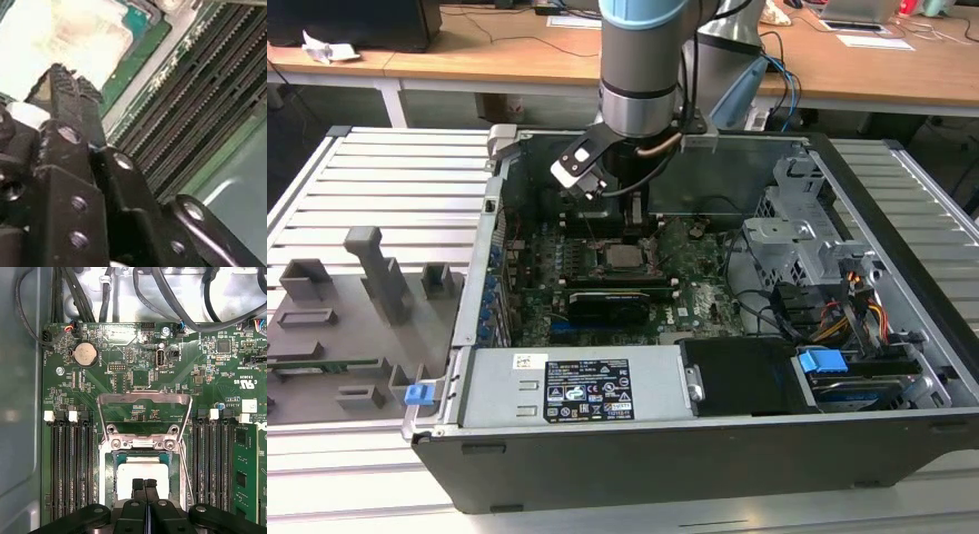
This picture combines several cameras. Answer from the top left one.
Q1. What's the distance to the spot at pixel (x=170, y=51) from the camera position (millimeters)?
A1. Around 191 millimeters.

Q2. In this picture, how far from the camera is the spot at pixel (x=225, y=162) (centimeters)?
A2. I'd say 22.4 centimeters.

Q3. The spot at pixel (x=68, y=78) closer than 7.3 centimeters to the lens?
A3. no

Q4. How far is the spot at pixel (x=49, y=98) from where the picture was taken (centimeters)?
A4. The depth is 14.6 centimeters.

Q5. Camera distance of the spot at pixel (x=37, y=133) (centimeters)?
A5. That's 12.3 centimeters.

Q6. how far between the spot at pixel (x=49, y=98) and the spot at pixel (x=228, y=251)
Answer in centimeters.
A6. 6.4 centimeters

